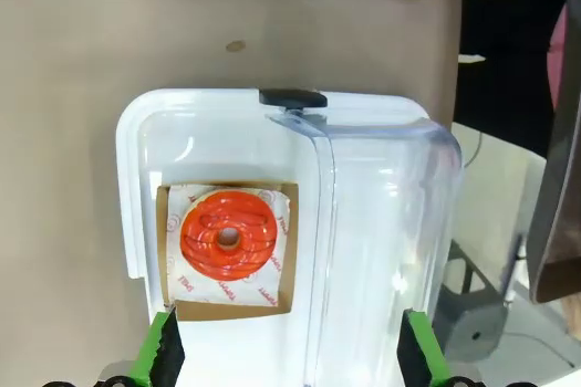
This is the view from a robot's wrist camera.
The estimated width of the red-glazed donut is 3.5 inches.
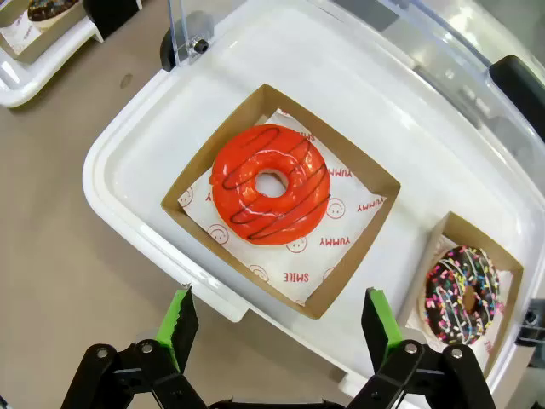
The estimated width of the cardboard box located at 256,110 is 5.8 inches.
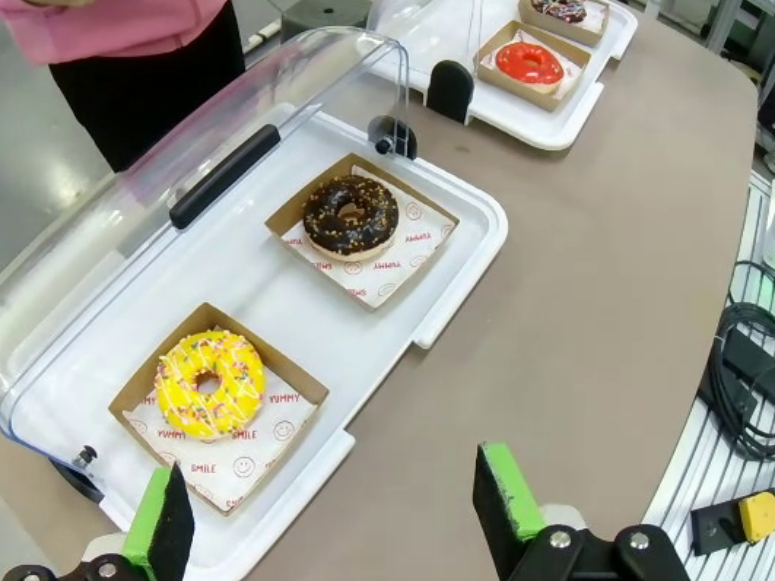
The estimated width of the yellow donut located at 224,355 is 3.6 inches.
